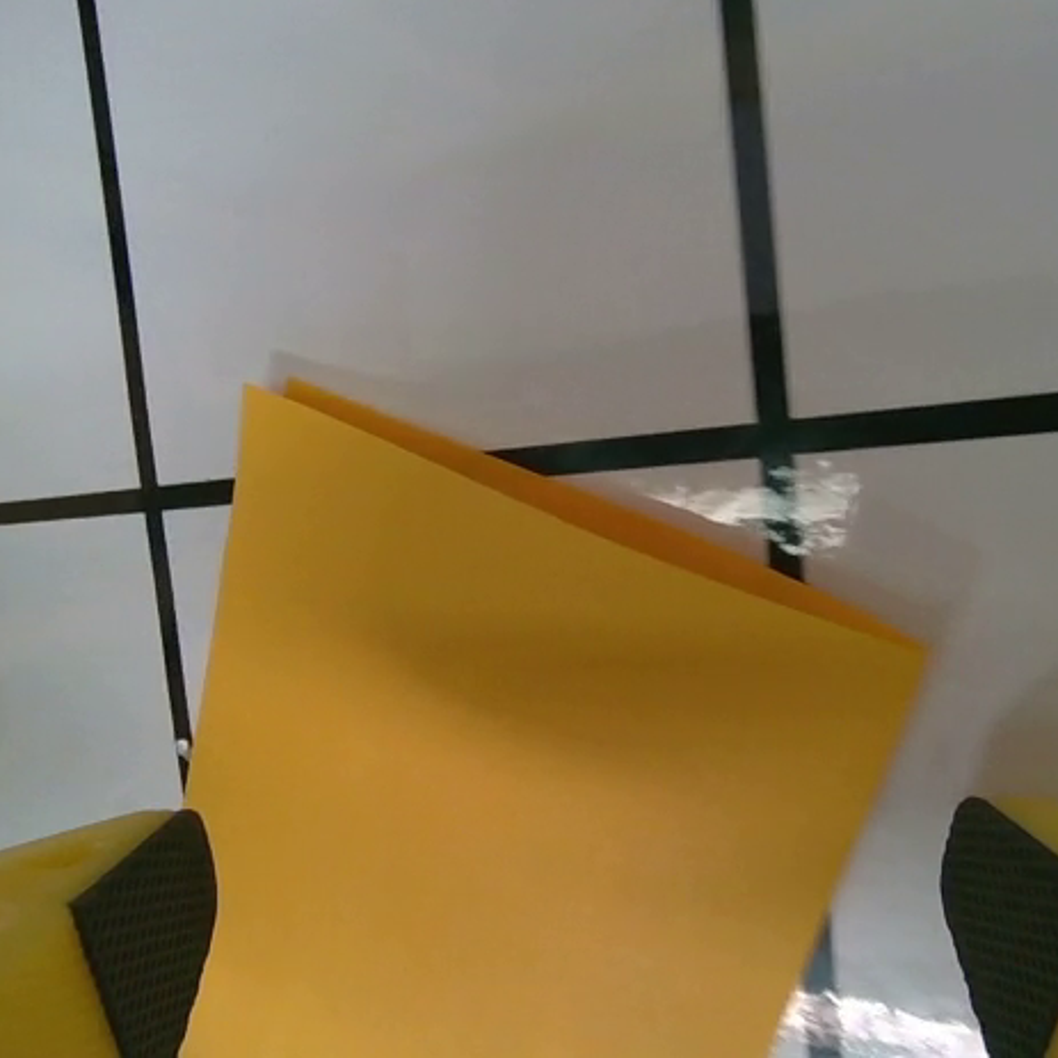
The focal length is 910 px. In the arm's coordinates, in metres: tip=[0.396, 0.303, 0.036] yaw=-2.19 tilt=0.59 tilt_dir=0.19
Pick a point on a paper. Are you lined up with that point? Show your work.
Paper: pixel (540, 766)
Where the gripper would land: (649, 785)
Gap right in the picture ≈ -0.015 m
Gap up in the picture ≈ 0.000 m
Picture right, in the arm's axes = (cos(yaw), sin(yaw)) = (cos(-2.19), sin(-2.19)) = (-0.580, -0.814)
Picture up, in the arm's axes = (-sin(yaw), cos(yaw)) = (0.814, -0.580)
Move = gap right × picture right + gap up × picture up = -0.015 × (-0.580, -0.814) + 0.000 × (0.814, -0.580) = (0.009, 0.012) m
New position = tip + move = (0.396, 0.303) + (0.009, 0.012) = (0.405, 0.315) m
Length of the move = √(0.009² + 0.012²) = 0.015 m
Lined up (within 0.02 m)? 0.015 < 0.02, so yes
